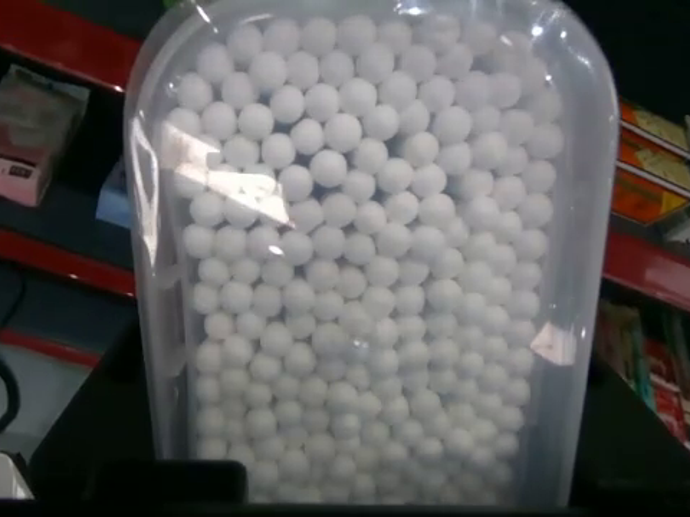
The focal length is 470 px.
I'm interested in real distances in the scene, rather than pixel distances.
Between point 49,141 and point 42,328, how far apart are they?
45.0 cm

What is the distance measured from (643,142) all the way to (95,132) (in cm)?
69.9

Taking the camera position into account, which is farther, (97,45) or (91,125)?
(91,125)

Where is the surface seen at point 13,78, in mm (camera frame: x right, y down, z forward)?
(-495, -271, 656)

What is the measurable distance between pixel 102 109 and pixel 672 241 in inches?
29.61

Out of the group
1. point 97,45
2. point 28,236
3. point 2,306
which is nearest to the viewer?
point 97,45

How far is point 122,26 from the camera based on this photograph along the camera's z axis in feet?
0.995

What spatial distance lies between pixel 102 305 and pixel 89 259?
1.227ft

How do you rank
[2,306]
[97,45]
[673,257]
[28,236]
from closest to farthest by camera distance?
[97,45], [673,257], [28,236], [2,306]

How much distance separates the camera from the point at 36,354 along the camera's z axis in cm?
94.6

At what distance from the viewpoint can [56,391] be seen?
94.2 centimetres

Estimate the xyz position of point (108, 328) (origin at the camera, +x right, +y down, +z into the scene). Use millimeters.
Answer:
(-499, 147, 948)

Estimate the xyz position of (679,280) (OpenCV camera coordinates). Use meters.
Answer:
(0.278, 0.019, 0.424)

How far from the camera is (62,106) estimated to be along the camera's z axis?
66.8 centimetres

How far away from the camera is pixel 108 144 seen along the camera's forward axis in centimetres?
70.0

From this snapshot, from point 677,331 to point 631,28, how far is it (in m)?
0.666

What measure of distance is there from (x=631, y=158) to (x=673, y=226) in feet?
0.253

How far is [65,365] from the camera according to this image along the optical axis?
96.3 cm

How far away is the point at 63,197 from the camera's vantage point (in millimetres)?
646

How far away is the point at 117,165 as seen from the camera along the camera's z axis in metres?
0.655

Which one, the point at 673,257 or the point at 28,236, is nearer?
the point at 673,257

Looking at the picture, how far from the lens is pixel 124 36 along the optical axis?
30.4 centimetres

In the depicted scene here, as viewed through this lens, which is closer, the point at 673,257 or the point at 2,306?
the point at 673,257
